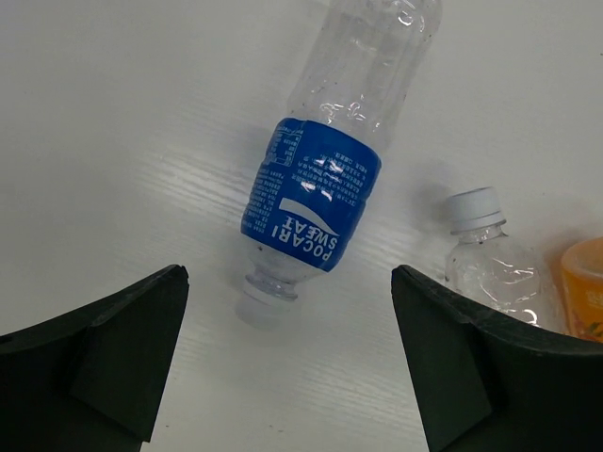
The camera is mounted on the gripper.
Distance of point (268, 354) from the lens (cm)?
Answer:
24.5 centimeters
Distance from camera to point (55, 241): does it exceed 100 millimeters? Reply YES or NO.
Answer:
YES
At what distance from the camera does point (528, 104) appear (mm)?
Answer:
263 millimeters
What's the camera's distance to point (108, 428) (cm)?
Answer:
9.0 centimeters
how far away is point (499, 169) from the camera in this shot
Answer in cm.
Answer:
26.1 centimeters
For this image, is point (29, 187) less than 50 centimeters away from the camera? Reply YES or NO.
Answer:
YES
